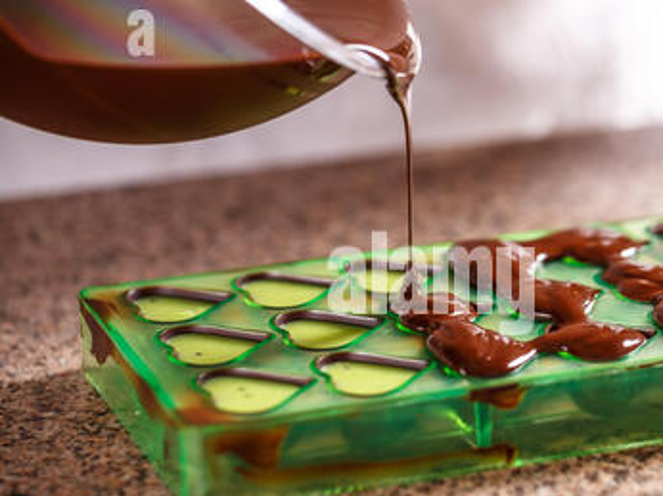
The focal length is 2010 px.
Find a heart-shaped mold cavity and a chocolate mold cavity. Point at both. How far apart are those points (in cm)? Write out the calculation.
Heart-shaped mold cavity: at (368, 372), depth ≈ 52.7 cm
Chocolate mold cavity: at (211, 343), depth ≈ 54.7 cm
Offset in the image plane ≈ 4.4 cm
Depth offset = 54.7 − 52.7 = 2.0 cm
Straight-line distance = √(offset in the image plane² + depth offset²) = √(4.4² + 2.0²) = 4.8 cm
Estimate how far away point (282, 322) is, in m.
0.561
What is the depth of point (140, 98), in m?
0.523
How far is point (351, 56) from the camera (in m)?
0.520
